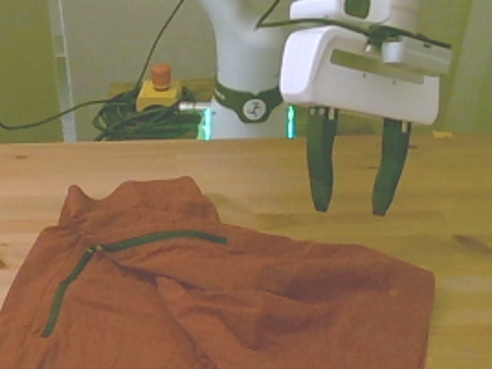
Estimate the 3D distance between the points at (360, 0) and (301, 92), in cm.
10.1
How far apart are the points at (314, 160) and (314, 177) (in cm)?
1.6
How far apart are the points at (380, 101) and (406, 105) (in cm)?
3.7
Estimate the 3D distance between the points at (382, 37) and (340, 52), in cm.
4.6
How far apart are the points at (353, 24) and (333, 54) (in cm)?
3.2
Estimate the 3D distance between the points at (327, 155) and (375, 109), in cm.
7.1
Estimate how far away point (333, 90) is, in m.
0.675
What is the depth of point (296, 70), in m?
0.663
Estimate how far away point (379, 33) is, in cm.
68.7
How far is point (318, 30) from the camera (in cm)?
65.3
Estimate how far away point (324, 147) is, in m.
0.686
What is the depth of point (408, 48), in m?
0.721
